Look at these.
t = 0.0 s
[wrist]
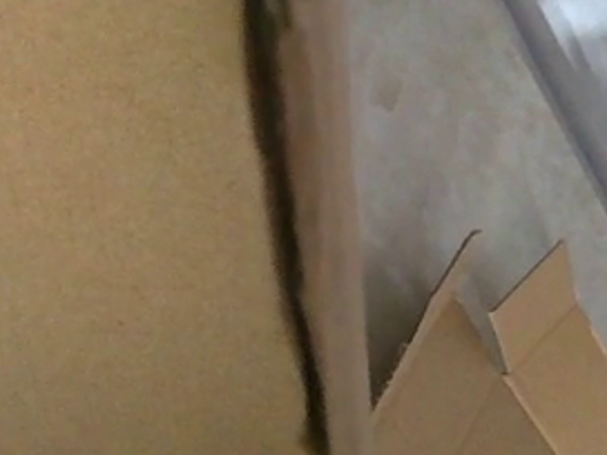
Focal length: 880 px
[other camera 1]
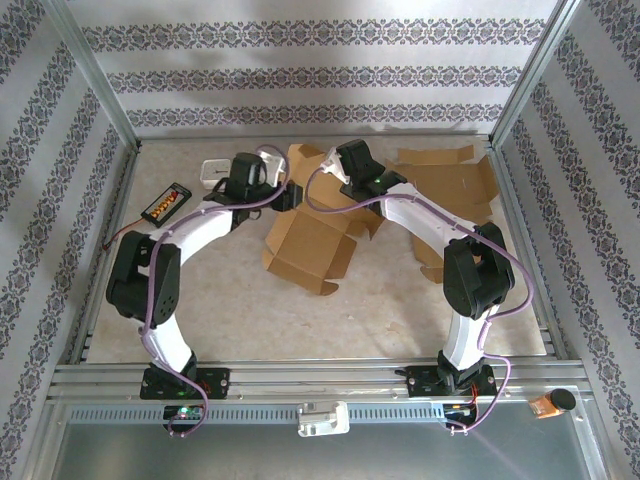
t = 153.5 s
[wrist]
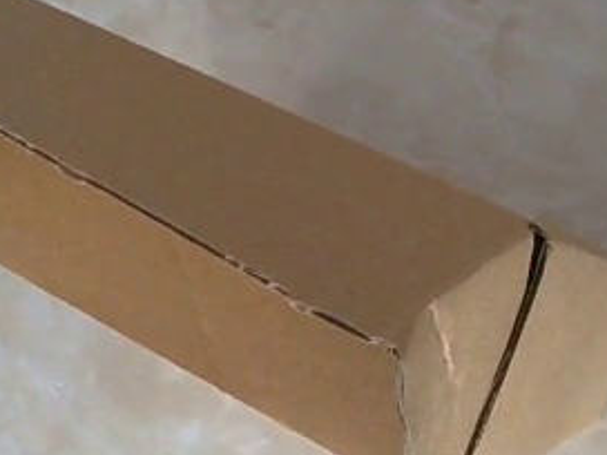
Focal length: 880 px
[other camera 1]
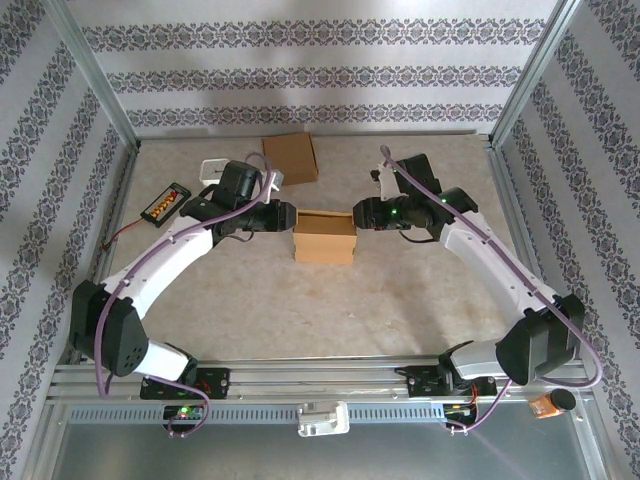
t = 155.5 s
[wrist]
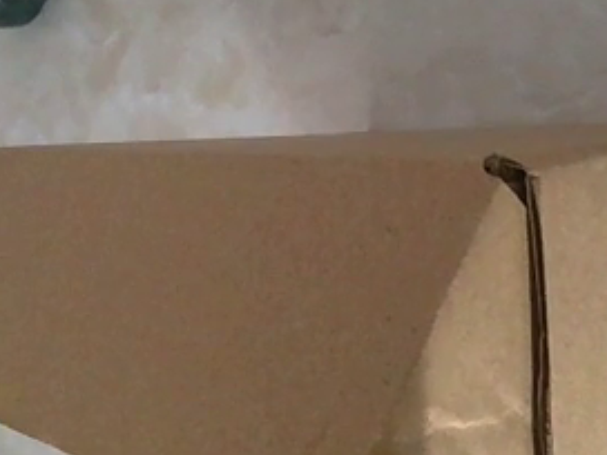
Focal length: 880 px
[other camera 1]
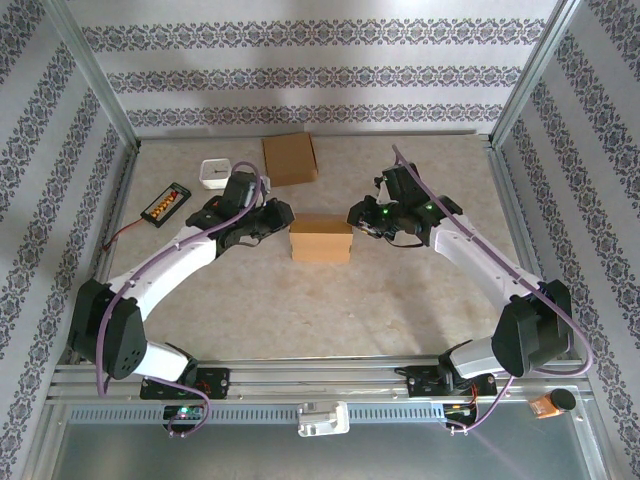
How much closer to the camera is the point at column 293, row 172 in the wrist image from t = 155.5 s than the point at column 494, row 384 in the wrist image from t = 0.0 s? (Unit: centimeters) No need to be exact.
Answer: 25
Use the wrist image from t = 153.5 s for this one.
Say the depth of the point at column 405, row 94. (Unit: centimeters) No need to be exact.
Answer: 32
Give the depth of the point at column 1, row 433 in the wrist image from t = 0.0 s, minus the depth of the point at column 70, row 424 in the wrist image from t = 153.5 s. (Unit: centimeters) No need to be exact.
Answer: -25
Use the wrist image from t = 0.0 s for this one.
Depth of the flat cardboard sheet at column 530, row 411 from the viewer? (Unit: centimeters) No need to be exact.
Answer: 39
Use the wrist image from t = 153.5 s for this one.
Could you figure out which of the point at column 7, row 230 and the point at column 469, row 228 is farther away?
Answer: point at column 7, row 230
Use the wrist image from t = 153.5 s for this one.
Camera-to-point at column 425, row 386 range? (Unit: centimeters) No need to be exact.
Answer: 12
